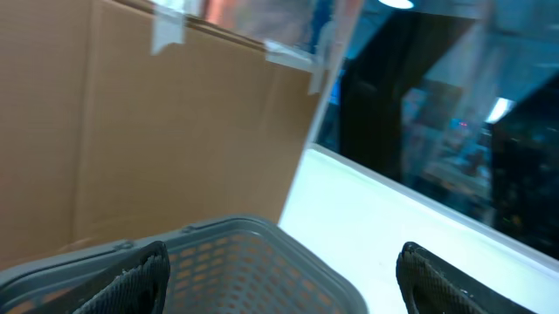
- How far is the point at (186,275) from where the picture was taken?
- 0.479 m.
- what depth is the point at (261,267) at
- 0.542 m.
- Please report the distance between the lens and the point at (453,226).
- 0.661 m.
